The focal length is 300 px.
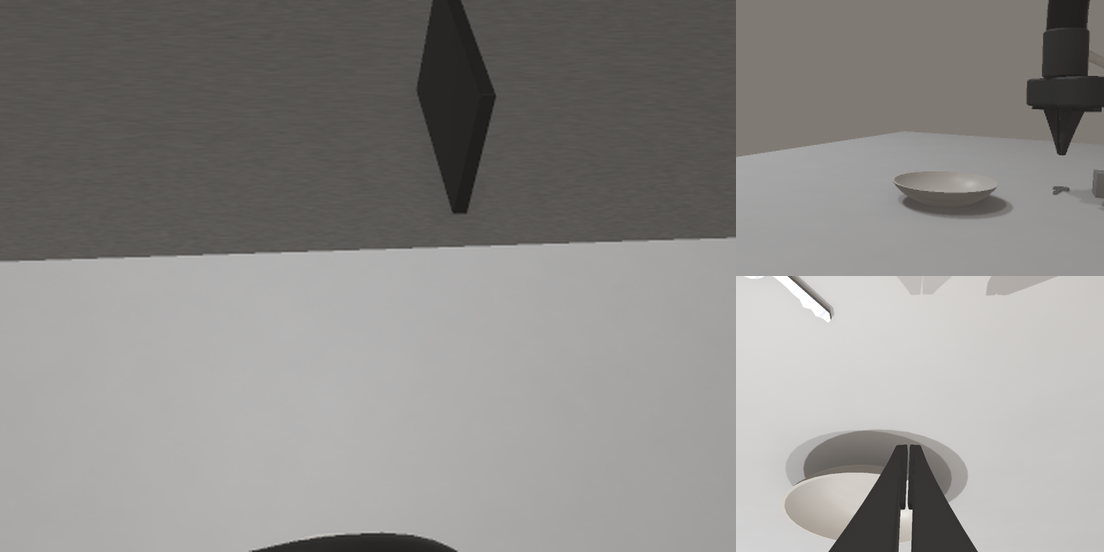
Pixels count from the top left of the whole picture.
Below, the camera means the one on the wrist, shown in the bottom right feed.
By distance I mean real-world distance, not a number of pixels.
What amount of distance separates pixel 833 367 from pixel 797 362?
0.021 metres

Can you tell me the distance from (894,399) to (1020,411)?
0.089 metres

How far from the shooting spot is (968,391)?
198 millimetres

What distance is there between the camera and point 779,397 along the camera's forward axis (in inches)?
7.94

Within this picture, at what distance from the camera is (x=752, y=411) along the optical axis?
21.2 cm

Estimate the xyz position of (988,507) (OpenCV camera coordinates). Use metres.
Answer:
(0.073, 0.101, 0.324)

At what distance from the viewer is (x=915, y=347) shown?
0.565 feet

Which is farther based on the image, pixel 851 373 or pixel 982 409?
pixel 982 409

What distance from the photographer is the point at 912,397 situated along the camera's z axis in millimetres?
202

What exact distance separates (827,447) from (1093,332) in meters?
0.200

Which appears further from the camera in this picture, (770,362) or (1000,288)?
(770,362)

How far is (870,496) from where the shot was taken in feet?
0.350

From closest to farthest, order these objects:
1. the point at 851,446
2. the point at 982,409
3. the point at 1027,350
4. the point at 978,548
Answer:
the point at 1027,350, the point at 982,409, the point at 851,446, the point at 978,548

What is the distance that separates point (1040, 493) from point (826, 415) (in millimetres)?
221

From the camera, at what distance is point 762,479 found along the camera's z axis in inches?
11.04

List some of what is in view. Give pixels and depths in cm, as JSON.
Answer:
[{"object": "bowl", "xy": [836, 500], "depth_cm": 30.2}, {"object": "key", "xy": [803, 296], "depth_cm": 14.7}]

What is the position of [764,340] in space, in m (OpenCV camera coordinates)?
(-0.087, -0.041, 0.169)

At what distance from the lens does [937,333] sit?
0.543ft
